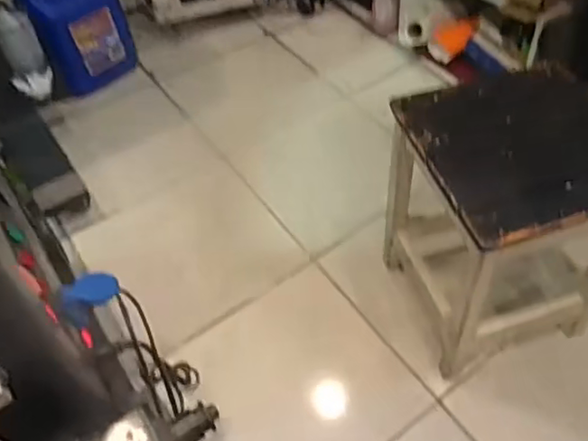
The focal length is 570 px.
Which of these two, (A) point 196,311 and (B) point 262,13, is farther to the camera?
(B) point 262,13

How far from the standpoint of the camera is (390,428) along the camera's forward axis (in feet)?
3.494

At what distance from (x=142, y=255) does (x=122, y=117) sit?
1.557 feet

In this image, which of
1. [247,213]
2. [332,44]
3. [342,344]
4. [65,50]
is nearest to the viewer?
[342,344]

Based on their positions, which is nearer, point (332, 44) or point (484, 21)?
point (484, 21)

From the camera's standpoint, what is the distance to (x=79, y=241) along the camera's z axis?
4.323 feet

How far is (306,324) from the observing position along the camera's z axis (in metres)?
1.164

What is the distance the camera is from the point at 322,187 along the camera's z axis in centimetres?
143.7

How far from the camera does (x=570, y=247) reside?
98.8cm

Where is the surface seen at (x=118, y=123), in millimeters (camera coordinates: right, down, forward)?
(-459, -264, 1582)

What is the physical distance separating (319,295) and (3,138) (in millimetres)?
825

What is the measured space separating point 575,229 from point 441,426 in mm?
427

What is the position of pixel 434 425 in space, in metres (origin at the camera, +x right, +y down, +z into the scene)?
(0.259, 0.368, 1.042)

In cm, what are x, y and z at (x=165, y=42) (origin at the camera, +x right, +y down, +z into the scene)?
(-38.0, -54.2, 175.1)

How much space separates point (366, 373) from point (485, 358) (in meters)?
0.228

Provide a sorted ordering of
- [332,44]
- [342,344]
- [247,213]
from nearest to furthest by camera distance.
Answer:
[342,344]
[247,213]
[332,44]

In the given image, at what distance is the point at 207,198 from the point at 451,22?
81.8 cm

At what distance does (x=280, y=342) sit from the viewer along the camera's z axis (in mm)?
1153

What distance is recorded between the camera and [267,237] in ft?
4.259

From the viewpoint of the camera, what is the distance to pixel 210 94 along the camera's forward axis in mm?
1665

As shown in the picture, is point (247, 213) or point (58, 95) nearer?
point (247, 213)

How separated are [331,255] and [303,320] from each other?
0.150 metres

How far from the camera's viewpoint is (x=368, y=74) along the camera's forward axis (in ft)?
5.311
